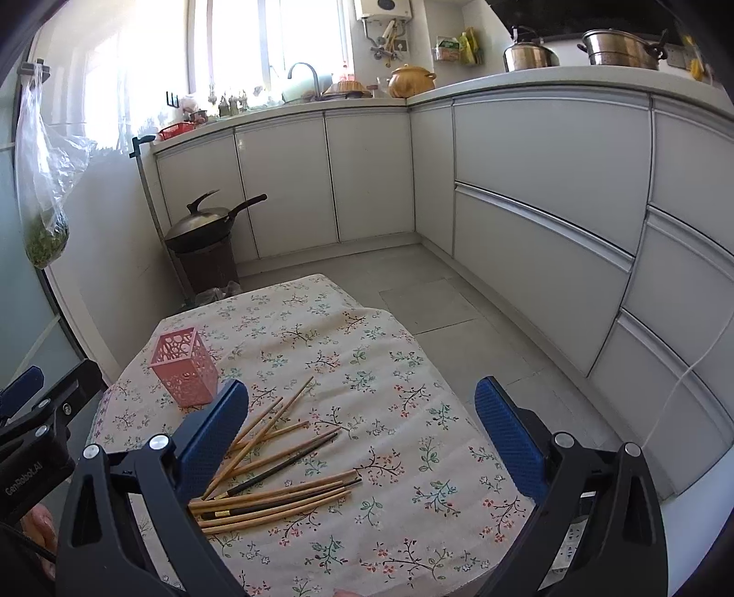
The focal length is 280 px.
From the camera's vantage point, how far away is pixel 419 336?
883 millimetres

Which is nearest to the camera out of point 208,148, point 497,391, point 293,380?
point 497,391

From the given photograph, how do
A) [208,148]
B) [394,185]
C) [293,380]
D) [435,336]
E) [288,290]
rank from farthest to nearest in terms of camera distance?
[394,185] > [208,148] > [435,336] > [288,290] > [293,380]

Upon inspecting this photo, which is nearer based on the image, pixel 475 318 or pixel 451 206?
pixel 475 318

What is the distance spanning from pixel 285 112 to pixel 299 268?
2.517 ft

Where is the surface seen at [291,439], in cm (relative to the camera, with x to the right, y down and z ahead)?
(-9.2, 17.5, 32.6)

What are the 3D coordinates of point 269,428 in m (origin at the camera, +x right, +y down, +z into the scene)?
(-0.121, 0.163, 0.330)

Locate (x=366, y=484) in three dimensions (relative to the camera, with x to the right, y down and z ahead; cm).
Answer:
(0.5, 20.1, 27.0)

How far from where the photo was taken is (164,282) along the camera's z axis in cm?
100.4

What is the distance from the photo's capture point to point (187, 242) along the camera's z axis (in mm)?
890

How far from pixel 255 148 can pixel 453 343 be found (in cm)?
112.9

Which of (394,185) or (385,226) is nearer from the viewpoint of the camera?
(394,185)

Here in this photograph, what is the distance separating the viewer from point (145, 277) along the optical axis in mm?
841

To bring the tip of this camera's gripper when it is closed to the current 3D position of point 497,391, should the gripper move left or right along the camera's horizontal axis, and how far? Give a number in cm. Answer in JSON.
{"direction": "right", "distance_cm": 5.0}

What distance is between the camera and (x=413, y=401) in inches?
14.29

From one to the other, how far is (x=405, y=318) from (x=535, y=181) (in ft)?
2.019

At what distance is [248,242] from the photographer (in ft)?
4.179

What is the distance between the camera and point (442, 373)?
2.444ft

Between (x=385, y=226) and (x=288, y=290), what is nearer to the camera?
(x=288, y=290)

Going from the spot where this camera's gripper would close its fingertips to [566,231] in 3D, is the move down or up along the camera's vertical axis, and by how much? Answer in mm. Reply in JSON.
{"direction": "up", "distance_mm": 207}

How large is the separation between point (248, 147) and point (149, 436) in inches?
45.98

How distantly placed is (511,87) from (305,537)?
978 mm

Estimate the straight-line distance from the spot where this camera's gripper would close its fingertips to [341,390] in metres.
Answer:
0.277

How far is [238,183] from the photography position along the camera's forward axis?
111.1cm

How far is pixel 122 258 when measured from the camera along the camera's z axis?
695mm

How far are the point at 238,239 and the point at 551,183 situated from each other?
4.186ft

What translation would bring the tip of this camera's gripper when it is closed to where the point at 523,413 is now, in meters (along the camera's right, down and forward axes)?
(0.054, 0.001, -0.049)
